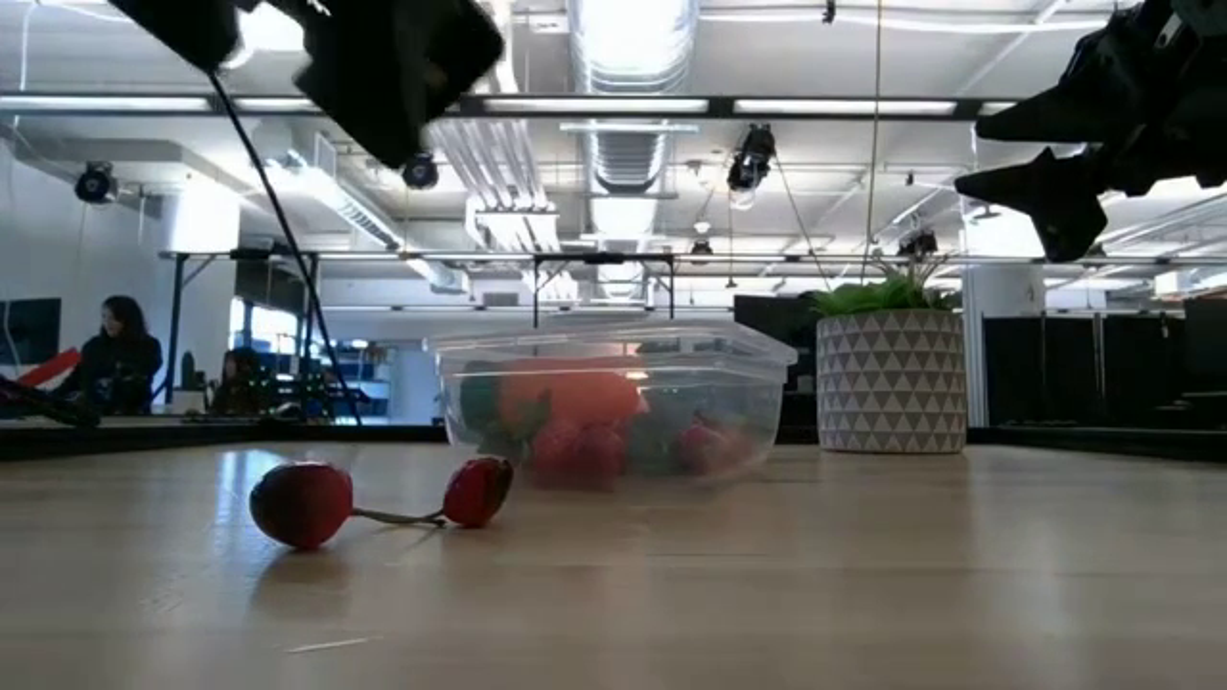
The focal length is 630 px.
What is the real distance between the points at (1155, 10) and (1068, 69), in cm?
9.1
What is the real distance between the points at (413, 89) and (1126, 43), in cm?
44.7
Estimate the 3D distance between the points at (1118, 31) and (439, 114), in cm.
42.4
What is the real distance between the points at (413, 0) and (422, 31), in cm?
0.9
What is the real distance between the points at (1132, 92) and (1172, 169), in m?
0.07
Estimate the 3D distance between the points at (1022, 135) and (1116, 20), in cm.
11.5
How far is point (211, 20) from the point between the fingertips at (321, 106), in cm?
2.9
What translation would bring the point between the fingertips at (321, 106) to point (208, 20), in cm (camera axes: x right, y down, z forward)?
-1.1, -0.8, -2.6
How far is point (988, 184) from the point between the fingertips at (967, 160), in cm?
2.9
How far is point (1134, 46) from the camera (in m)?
0.39
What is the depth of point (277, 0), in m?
0.21
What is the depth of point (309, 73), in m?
0.21
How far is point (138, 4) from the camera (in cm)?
13.5
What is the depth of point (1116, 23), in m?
0.40
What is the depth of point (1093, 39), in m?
0.40
